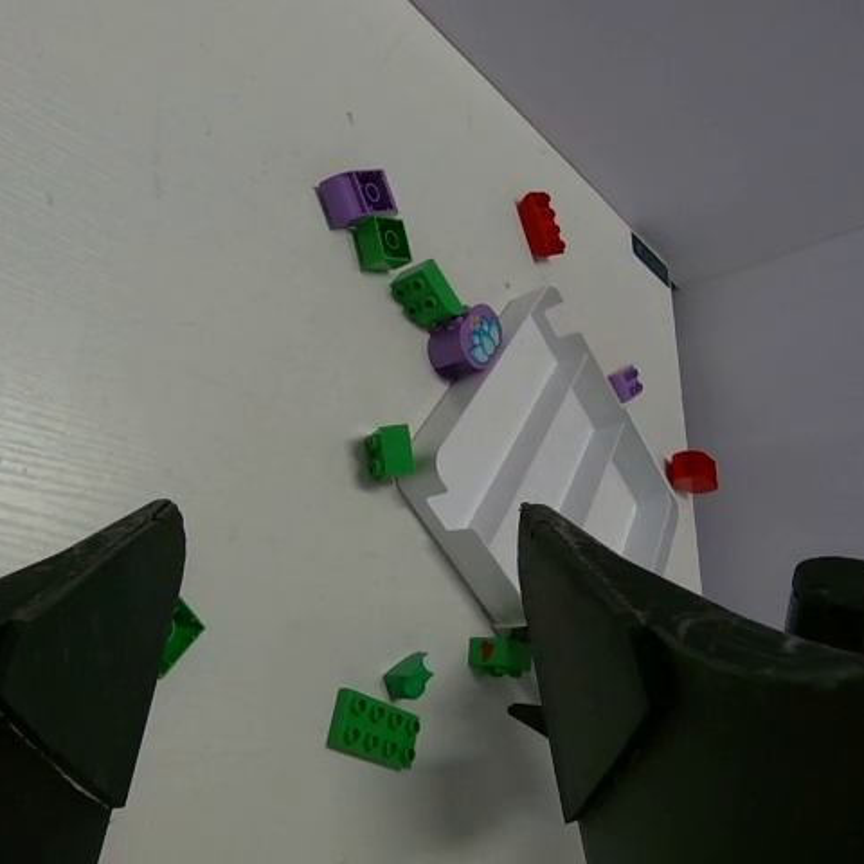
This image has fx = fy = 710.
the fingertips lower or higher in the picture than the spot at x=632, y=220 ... lower
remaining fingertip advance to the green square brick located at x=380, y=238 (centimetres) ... 33.9
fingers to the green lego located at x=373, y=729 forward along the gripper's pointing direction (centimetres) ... 4.8
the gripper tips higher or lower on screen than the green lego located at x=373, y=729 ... higher
